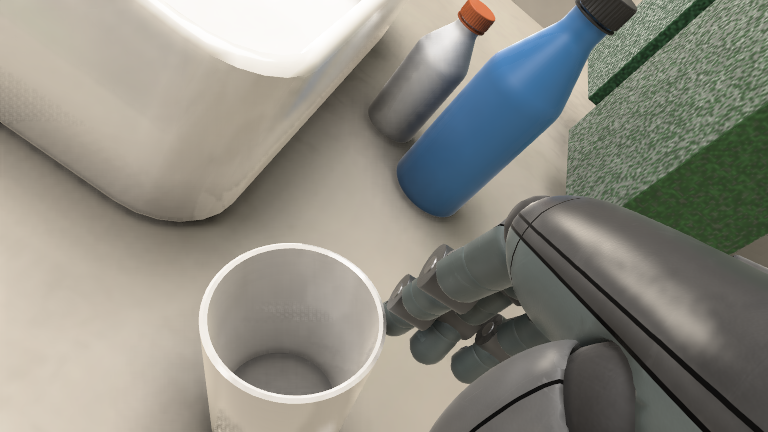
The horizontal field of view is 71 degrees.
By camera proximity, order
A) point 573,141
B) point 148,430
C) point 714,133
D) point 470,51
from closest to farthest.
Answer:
point 148,430 → point 714,133 → point 470,51 → point 573,141

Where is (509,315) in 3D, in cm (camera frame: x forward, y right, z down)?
(46.0, 10.6, 8.4)

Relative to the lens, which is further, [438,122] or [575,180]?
[575,180]

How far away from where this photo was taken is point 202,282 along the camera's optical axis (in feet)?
1.04

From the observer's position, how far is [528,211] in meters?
0.14

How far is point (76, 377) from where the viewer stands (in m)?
0.25

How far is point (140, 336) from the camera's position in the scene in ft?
0.91

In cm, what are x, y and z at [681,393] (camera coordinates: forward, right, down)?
(6.9, 3.8, 2.2)

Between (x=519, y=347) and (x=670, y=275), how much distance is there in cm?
13.6

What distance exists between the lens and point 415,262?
432mm

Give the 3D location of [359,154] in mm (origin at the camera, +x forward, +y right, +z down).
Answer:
(474, -21, -54)

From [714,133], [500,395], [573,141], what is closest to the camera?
[500,395]

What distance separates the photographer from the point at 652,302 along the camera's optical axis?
3.25 inches

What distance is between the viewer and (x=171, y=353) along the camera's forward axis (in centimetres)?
28.2

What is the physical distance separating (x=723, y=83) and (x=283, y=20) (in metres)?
0.37

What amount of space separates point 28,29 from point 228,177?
11.6 centimetres

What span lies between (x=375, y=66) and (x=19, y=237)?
1.291ft

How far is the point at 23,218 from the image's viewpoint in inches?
11.04

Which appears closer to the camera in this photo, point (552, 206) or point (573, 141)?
point (552, 206)

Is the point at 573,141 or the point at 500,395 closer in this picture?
the point at 500,395

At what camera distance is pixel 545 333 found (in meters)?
0.12

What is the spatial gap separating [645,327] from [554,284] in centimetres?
2.7

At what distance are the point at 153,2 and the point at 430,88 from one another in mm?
275
